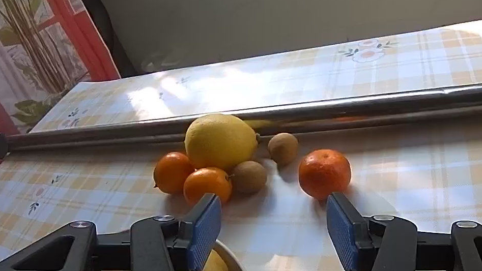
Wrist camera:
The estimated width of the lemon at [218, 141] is 6.2 centimeters.
